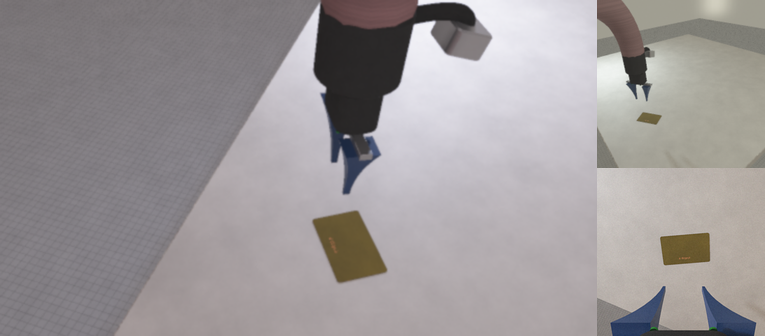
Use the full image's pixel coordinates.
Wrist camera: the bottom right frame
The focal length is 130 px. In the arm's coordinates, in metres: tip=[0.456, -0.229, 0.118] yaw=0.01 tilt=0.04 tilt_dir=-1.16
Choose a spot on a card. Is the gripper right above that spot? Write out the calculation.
Card: at (685, 249)
Spot straight below the gripper: (682, 258)
Gap right in the image: about 0.005 m
Gap up in the image: about 0.018 m
Image right, in the arm's axes = (cos(yaw), sin(yaw)) = (cos(0.01), sin(0.01)) = (1.000, 0.010)
Image up, in the arm's axes = (-sin(yaw), cos(yaw)) = (-0.010, 1.000)
Move = gap right * image right + gap up * image up = 0.005 * (1.000, 0.010) + 0.018 * (-0.010, 1.000) = (0.005, 0.018) m
New position = tip + move = (0.456, -0.229) + (0.005, 0.018) = (0.461, -0.211) m
Length of the move = sqrt(0.005^2 + 0.018^2) = 0.019 m
Lined up (within 0.02 m)? 0.019 < 0.02, so yes
